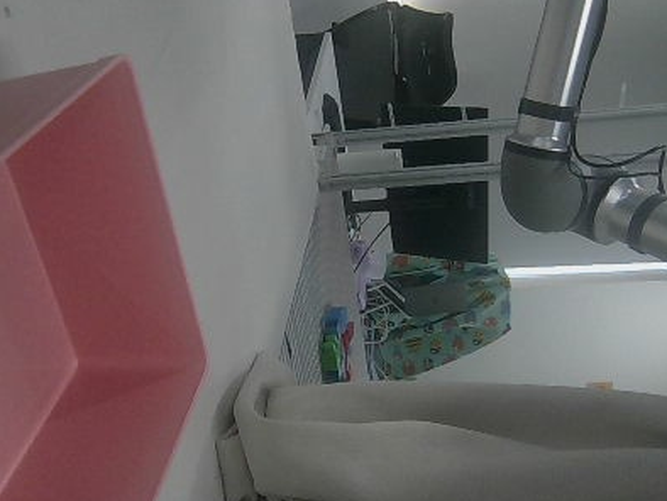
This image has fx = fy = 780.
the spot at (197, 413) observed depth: 847 mm
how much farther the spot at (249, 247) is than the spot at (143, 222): 577 mm
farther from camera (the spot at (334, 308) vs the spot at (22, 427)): the spot at (334, 308)
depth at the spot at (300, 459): 863 mm
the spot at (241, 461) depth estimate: 907 mm
